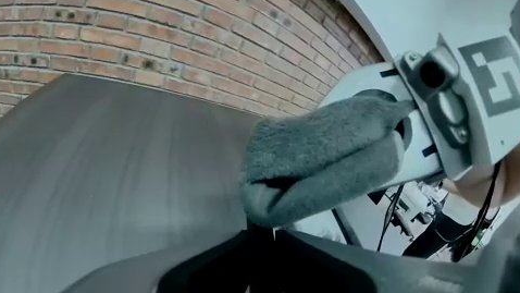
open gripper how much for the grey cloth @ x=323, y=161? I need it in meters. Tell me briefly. A gripper closing on the grey cloth @ x=323, y=161 needs an opening of about 0.057 m.
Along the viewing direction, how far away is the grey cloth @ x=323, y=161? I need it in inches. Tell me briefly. The estimated depth of the grey cloth @ x=323, y=161 from the camera is 3.5 in.
